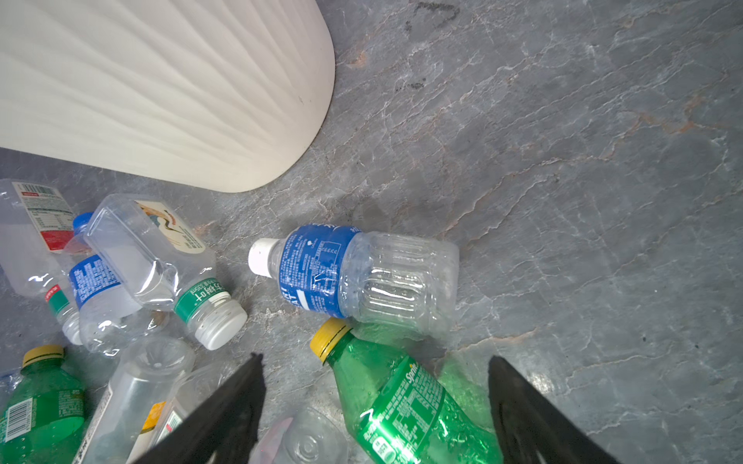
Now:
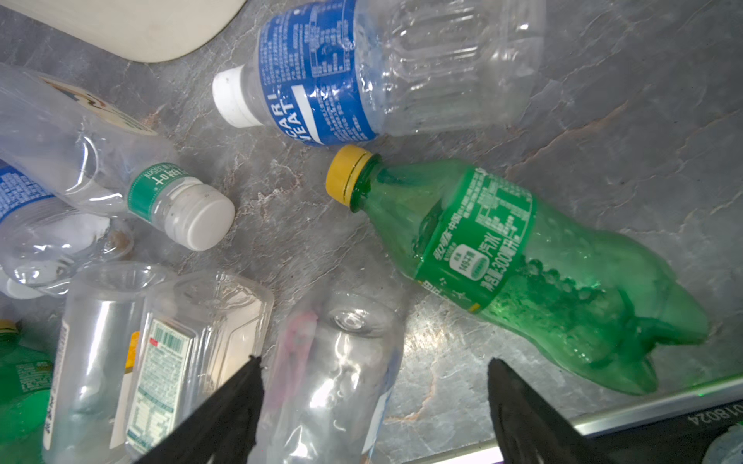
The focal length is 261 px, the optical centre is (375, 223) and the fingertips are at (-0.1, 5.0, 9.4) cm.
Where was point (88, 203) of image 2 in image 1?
[148, 303]
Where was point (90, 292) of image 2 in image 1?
[133, 367]
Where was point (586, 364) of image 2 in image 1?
out of view
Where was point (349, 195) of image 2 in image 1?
[325, 355]
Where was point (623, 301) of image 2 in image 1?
out of view
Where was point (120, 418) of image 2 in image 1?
out of view
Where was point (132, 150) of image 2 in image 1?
[186, 270]
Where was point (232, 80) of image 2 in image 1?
[263, 253]
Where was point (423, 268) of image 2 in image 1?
[358, 439]
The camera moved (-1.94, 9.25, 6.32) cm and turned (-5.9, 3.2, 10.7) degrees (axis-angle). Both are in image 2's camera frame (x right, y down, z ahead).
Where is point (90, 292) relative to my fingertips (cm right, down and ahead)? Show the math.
Match in image 1: (133, 367)
Lens distortion: small
Corrected for the turn = (133, 367) rotated by (5.9, -3.2, -10.7) degrees = (149, 382)
Disparity in y = 382 - 292 = 90 px
Pixels from centre = 382 - 223 = 159 px
Depth = (focal length * move down - pixels from centre * move ahead) / disparity = (261 * 9.25 - 159 * 6.32) / 90 = (2414.25 - 1004.88) / 90 = 1409.37 / 90 = 15.7 cm
Right of the camera ≈ -17.2 cm
Down from the camera ≈ 3.9 cm
Offset = (right, down, depth) - fingertips = (-17.2, 3.9, 15.7) - (-0.1, 5.0, 9.4) = (-17.1, -1.1, 6.3) cm
Would closing now pinch that exact spot? no
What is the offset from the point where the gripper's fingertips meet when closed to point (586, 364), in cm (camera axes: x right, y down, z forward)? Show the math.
Match in image 1: out of view, so can't triangulate
Depth ≈ 10.6 cm
Right of the camera ≈ 8.6 cm
Down from the camera ≈ 5.4 cm
Offset = (right, down, depth) - fingertips = (8.6, 5.4, 10.6) - (-0.1, 5.0, 9.4) = (8.7, 0.4, 1.2) cm
Would closing now pinch that exact spot? no
